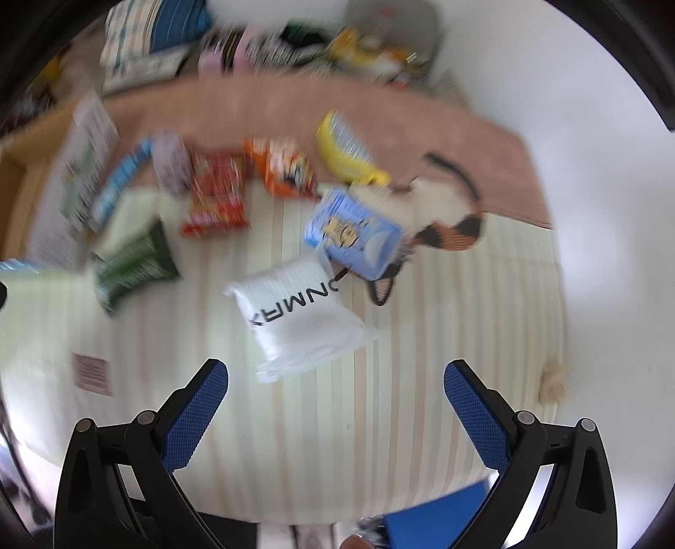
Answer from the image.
**Question:** Give the 3D coordinates of the blue packet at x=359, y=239 relative to the camera origin, in cm, with the axis convention x forward, y left, z up.
**Answer:** (27.3, -2.6, 5.0)

**Question:** Give three numbers, x, y, z, in cm: the position of the white pouch relative to the camera, with axes x forward, y left, z up.
**Answer:** (22.9, 3.5, -2.6)

